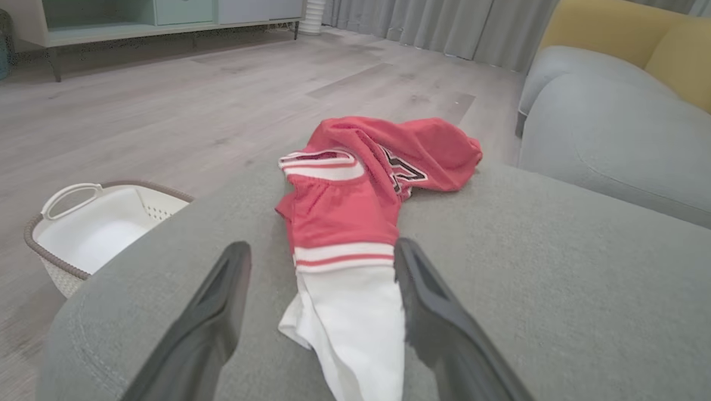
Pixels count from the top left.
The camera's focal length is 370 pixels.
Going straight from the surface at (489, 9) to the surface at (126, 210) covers 364 centimetres.
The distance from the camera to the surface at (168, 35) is 226 centimetres.
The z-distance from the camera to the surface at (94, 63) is 170 centimetres.
